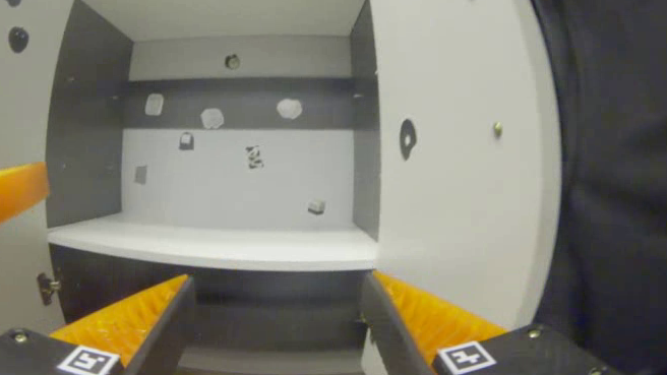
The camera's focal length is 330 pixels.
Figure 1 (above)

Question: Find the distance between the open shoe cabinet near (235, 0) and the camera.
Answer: ~17.6 inches

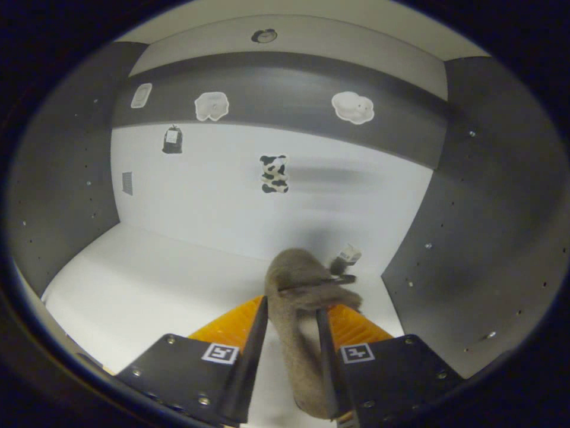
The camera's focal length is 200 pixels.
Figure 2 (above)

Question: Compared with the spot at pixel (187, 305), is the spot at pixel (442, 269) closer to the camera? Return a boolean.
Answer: True

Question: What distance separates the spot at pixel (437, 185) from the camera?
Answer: ~7.0 inches

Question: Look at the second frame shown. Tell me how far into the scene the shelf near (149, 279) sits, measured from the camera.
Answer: ~7.8 inches

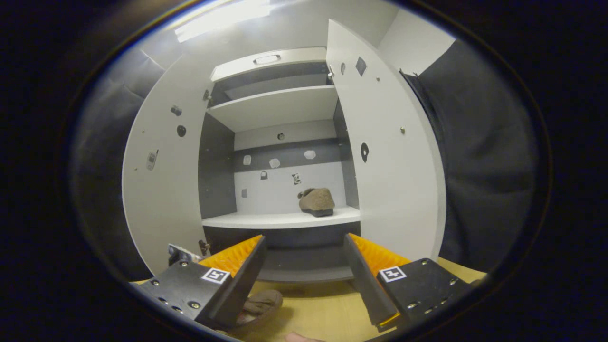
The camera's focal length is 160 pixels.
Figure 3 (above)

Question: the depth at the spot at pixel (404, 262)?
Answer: ~2.9 inches

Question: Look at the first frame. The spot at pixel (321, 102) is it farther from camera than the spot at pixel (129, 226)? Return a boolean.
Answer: True

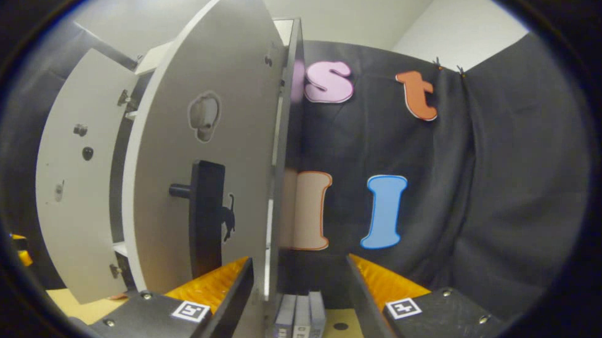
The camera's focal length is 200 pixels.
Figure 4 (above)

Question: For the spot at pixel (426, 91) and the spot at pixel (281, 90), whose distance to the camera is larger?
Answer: The spot at pixel (426, 91)

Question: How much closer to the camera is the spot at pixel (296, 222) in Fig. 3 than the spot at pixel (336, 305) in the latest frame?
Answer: 10.3 inches

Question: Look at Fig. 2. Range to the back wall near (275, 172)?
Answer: ~8.5 inches

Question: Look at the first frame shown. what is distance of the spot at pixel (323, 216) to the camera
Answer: ~26.1 inches

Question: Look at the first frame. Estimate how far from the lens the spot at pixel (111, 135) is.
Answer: ~21.0 inches

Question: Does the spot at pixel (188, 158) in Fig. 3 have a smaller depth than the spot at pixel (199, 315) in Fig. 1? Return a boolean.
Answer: True

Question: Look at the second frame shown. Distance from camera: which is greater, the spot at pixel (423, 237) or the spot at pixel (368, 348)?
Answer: The spot at pixel (423, 237)

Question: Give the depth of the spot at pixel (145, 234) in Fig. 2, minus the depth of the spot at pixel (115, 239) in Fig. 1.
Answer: -4.2 inches

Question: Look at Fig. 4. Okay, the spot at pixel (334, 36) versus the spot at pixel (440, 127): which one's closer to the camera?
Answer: The spot at pixel (440, 127)

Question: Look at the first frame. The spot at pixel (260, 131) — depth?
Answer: ~25.0 inches

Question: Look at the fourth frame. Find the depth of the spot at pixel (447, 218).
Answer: ~24.5 inches

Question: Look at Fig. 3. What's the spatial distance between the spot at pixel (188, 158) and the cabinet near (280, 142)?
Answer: ~16.3 inches

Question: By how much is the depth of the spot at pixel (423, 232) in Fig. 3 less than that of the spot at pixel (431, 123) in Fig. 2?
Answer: 1.6 inches

